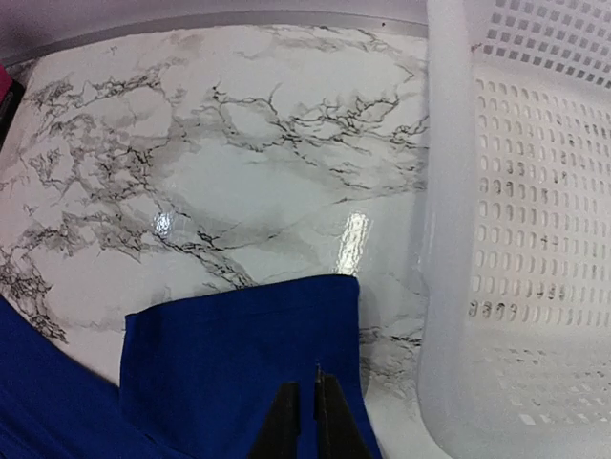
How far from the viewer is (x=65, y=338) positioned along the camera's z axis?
9.53 inches

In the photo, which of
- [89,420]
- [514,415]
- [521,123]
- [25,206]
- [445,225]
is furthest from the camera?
[25,206]

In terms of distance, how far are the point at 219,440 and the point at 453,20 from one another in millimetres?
284

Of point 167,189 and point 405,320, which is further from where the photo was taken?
point 167,189

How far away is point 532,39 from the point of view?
0.545 feet

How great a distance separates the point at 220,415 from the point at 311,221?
15.1 centimetres

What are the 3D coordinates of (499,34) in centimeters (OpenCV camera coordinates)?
(14.3, -13.6, 17.5)

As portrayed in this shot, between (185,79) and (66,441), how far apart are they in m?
0.370

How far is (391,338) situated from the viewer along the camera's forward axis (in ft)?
0.631

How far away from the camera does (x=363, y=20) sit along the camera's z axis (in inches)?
9.28

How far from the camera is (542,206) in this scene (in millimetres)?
179

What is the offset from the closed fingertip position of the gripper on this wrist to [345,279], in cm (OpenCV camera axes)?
(2.9, -1.9, 11.0)

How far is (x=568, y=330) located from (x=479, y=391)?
0.077 metres

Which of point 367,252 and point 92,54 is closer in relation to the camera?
point 367,252

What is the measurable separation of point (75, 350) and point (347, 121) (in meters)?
0.301

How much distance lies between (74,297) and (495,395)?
34.4cm

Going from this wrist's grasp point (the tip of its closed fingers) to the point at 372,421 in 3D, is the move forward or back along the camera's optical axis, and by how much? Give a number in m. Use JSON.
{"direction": "back", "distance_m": 0.026}

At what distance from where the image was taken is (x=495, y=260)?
0.184 meters

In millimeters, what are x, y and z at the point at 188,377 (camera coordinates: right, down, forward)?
(-78, 107, 211)

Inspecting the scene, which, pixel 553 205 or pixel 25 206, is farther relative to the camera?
pixel 25 206

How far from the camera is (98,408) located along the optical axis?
221 millimetres

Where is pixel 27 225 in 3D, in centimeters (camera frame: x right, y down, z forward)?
(-29.8, -0.2, 27.8)

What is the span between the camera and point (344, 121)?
22.3 cm

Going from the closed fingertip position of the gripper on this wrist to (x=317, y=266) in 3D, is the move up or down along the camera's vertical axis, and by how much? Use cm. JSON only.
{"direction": "up", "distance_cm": 2.7}

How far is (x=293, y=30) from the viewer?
0.810 ft

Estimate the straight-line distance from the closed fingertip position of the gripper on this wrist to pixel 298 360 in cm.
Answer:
11.0

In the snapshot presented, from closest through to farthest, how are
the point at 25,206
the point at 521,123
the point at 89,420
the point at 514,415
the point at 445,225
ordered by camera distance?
the point at 445,225, the point at 514,415, the point at 521,123, the point at 89,420, the point at 25,206
